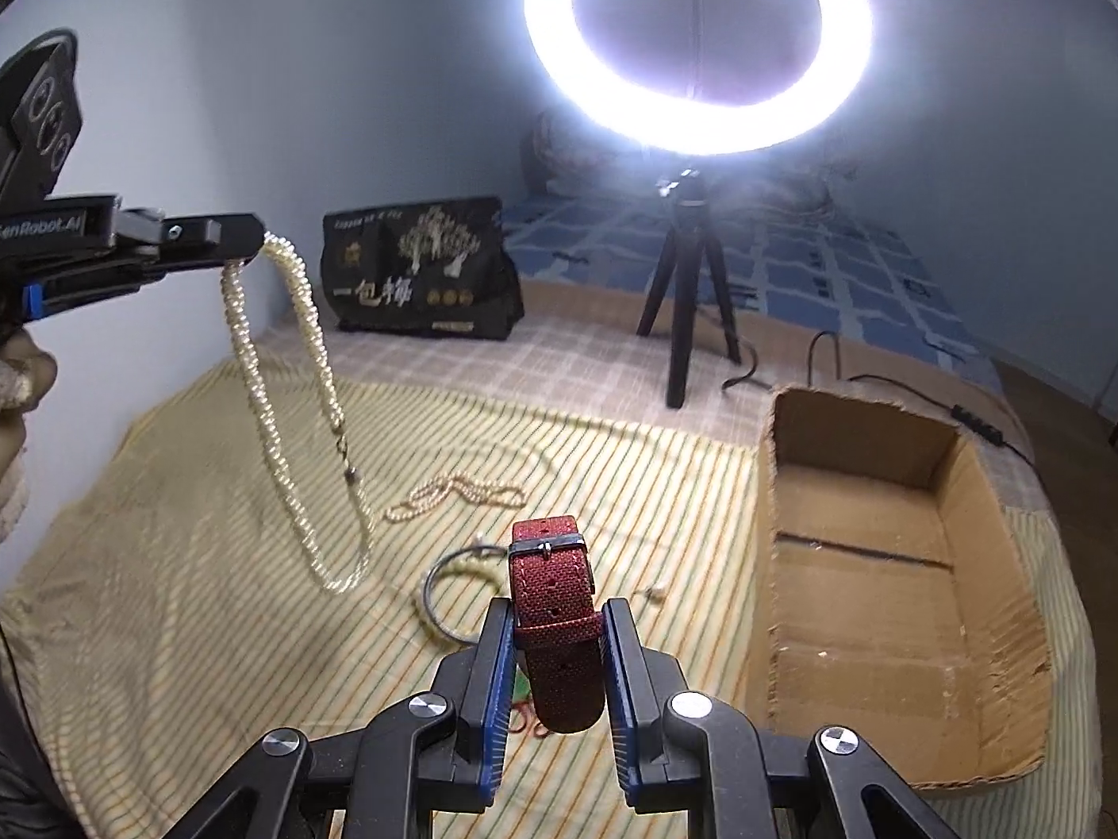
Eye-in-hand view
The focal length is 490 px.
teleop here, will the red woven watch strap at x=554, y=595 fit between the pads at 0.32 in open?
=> no
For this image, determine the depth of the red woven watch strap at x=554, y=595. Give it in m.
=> Maybe 0.107 m.
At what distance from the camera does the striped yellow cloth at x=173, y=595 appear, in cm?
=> The striped yellow cloth at x=173, y=595 sits about 27.6 cm away.
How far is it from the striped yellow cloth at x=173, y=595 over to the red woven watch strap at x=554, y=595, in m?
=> 0.339 m or so.
